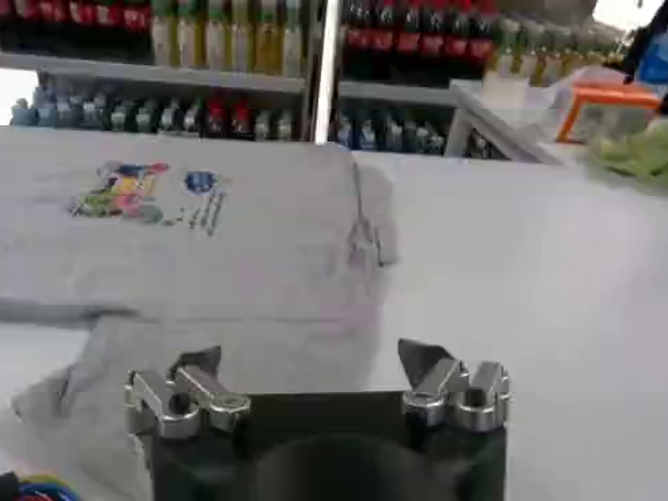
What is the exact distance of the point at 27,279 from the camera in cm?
32.7

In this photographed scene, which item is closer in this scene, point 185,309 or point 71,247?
point 185,309

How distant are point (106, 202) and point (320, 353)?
283 millimetres

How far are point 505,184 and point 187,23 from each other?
39.91 inches

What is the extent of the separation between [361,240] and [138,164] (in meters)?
0.288

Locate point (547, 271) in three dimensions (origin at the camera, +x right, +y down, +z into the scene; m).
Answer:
(0.202, 0.020, 0.442)

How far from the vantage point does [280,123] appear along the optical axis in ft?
4.641

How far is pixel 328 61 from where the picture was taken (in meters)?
1.170

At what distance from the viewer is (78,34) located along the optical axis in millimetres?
1191

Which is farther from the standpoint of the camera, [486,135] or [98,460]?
[486,135]

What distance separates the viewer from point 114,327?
300mm

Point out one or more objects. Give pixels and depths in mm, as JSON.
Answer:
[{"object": "shirt", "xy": [173, 232], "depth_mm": 411}]

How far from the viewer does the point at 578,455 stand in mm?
271

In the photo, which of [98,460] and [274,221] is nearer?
[98,460]

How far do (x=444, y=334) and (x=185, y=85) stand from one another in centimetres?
139.0

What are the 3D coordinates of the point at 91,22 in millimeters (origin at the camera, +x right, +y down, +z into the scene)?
(-655, -615, 1172)

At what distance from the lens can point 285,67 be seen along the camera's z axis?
4.211ft

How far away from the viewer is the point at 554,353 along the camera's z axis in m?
0.345
